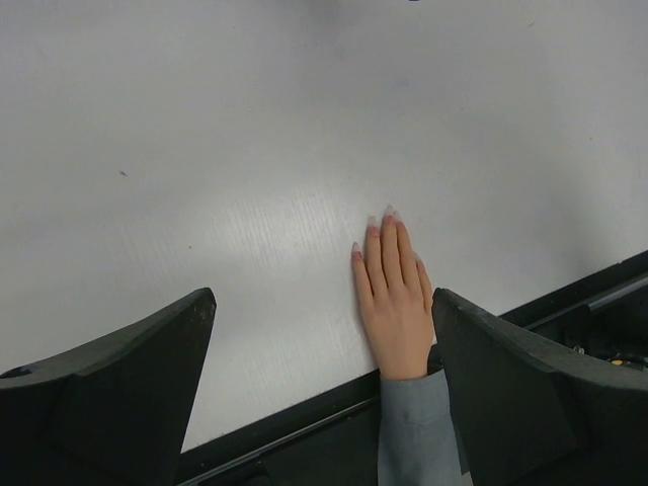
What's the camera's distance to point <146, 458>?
It's roughly 9 cm from the lens.
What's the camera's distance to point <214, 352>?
It's roughly 39 cm from the lens.
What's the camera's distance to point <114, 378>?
It's roughly 8 cm from the lens.
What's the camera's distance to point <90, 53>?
It's roughly 35 cm from the lens.
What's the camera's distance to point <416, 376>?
It's roughly 41 cm from the lens.
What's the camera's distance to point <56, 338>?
It's roughly 35 cm from the lens.
